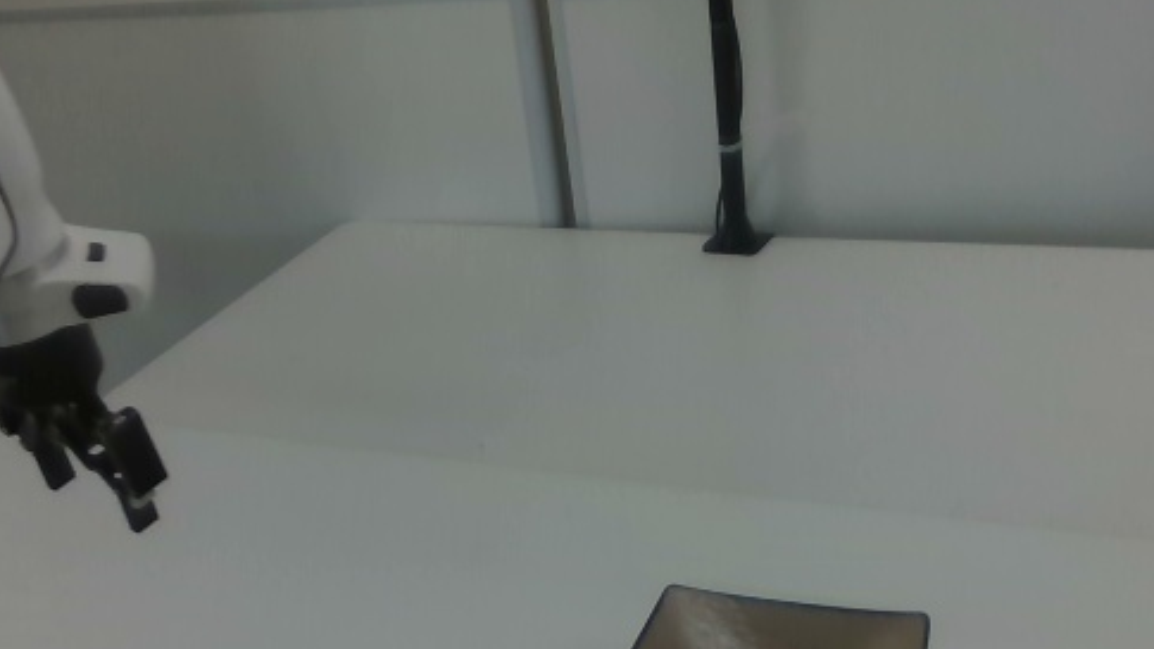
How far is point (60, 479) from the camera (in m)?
1.068
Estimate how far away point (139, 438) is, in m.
0.964
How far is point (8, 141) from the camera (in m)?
0.840
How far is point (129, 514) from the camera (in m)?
1.009
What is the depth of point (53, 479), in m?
1.063
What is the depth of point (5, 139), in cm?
83.8
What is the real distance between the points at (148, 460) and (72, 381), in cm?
7.2
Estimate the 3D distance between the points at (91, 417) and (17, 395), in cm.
4.8
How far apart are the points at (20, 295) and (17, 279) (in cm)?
1.1
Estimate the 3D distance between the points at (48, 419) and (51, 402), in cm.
4.8
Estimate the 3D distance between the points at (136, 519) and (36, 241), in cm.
21.7
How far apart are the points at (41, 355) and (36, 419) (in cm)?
7.9
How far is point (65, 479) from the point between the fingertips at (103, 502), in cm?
4.4
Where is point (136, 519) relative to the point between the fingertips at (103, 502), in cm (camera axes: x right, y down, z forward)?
3.4, 1.3, -3.6
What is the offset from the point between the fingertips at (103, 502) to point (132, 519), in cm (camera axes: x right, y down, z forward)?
3.2, 1.3, -3.9
